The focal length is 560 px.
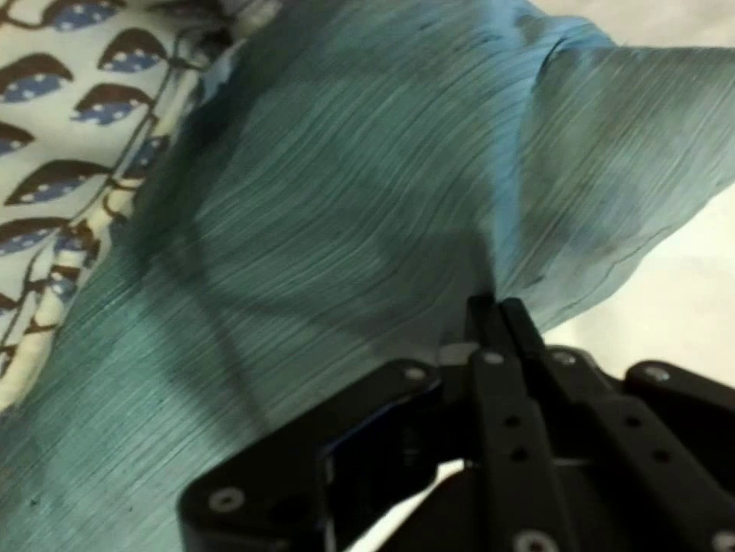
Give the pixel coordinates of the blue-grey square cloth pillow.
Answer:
(325, 221)

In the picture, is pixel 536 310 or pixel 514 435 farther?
pixel 536 310

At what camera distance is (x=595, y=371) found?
123 millimetres

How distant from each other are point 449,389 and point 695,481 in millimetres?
54

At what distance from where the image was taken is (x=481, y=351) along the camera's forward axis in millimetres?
128

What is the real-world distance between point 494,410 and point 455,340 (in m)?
0.07

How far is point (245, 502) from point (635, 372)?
0.09 m

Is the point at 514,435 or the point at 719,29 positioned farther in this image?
the point at 719,29

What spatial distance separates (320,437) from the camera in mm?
100

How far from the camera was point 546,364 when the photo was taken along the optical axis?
125 mm

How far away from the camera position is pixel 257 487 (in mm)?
88

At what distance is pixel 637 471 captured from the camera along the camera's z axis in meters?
0.08

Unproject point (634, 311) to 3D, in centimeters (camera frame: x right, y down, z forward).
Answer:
(13.3, 1.8, 27.5)

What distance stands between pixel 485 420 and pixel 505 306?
0.07 m

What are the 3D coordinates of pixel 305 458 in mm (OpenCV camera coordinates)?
(-10, 31, 95)

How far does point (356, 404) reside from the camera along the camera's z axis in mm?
110

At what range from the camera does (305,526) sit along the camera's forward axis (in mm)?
87
